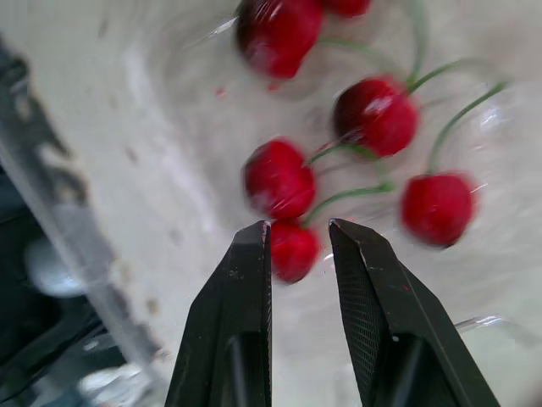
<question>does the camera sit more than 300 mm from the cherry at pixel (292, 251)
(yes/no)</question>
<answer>no</answer>
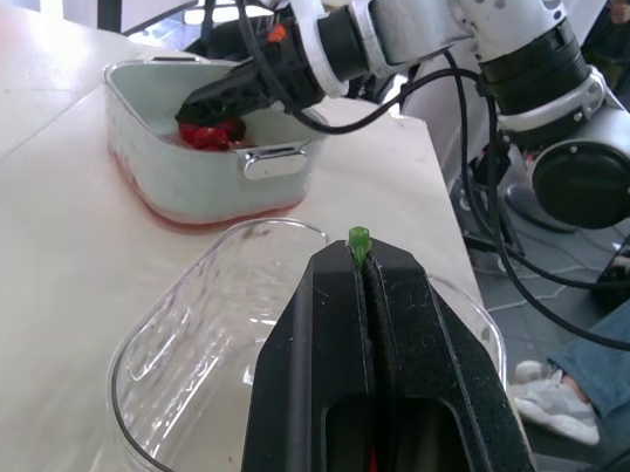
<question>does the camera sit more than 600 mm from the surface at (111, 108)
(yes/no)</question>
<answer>no</answer>
